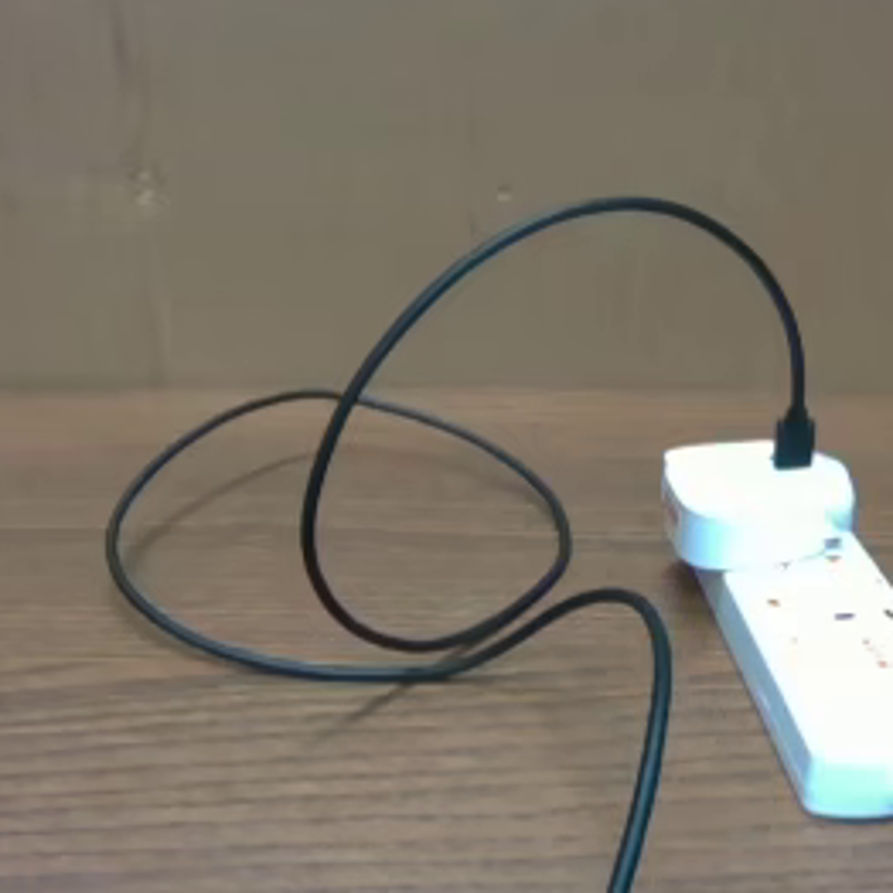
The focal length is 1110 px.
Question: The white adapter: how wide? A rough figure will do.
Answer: 7 centimeters

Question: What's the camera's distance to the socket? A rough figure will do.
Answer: 38 centimeters

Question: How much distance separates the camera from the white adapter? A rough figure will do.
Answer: 41 centimeters

